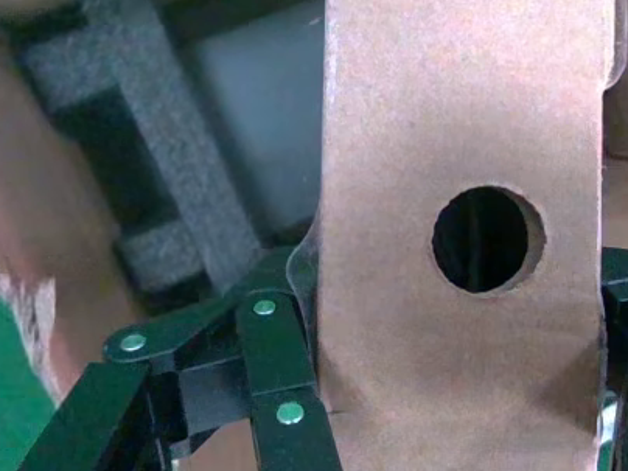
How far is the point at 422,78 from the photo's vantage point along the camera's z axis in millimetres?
116

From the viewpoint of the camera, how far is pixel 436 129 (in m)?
0.116

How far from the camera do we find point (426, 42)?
11.6 cm

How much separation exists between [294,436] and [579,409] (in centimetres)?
5.7

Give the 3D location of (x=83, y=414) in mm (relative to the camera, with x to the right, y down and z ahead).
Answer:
(-31, 24, 99)

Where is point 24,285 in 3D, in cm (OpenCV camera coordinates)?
(-12.6, 2.2, 32.3)

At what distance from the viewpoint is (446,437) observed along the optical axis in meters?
0.119

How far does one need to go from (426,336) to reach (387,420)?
0.053ft

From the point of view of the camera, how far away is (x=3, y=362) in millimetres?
510

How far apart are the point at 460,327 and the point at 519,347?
1.1 cm

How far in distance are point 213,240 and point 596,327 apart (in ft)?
1.186

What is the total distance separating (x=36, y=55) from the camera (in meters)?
0.435

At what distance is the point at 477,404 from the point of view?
4.64 inches

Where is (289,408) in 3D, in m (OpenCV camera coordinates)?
(-0.003, 0.023, 0.094)

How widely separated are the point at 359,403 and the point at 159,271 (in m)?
0.356

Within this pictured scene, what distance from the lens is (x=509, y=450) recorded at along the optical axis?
118 millimetres

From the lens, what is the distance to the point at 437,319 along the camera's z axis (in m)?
0.118
